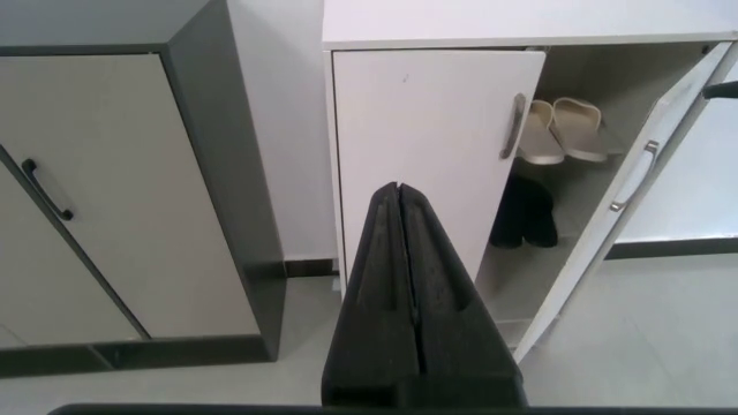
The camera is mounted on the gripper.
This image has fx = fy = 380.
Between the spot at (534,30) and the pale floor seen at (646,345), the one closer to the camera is the spot at (534,30).
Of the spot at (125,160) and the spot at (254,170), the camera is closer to the spot at (125,160).
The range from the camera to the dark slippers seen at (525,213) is 78.8 cm.
